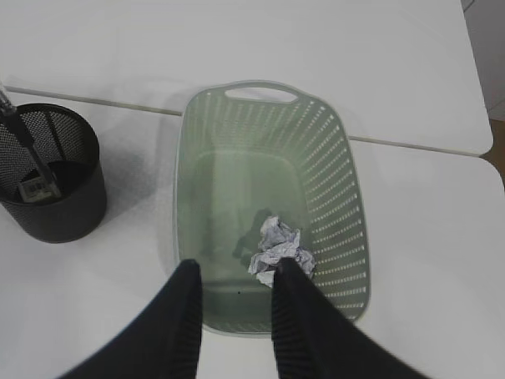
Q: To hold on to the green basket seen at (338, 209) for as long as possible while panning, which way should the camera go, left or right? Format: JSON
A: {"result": "right"}
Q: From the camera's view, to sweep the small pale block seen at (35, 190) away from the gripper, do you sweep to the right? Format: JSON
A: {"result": "no"}
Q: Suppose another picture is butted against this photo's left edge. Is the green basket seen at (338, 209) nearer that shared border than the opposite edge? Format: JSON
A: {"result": "no"}
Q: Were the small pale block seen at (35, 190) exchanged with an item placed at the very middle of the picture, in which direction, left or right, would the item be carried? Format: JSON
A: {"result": "left"}
